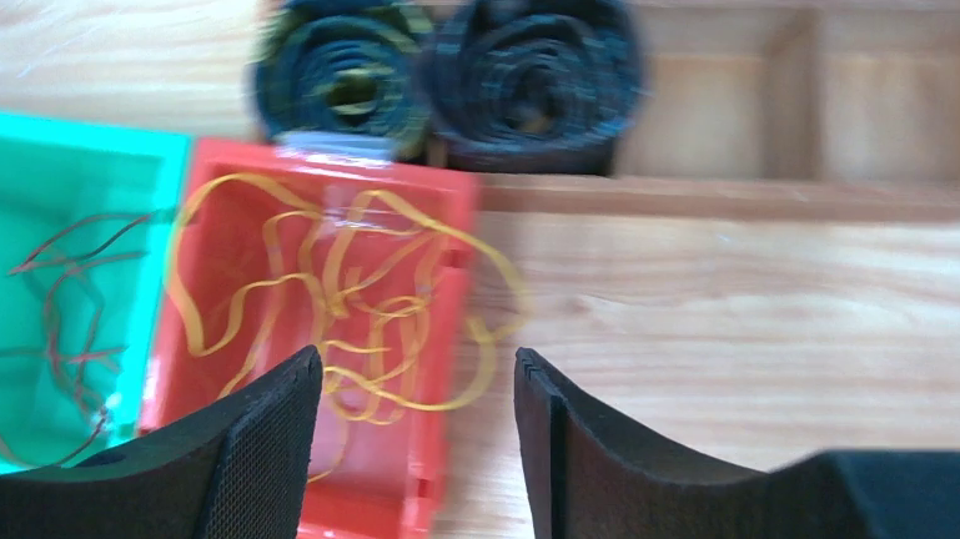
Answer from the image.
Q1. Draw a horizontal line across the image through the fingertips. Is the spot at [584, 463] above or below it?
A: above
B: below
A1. B

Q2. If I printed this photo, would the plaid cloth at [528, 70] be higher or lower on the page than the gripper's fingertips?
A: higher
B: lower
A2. A

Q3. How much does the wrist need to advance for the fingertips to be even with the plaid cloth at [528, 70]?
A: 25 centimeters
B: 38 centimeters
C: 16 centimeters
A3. C

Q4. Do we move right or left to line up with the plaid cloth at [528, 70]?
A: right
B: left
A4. A

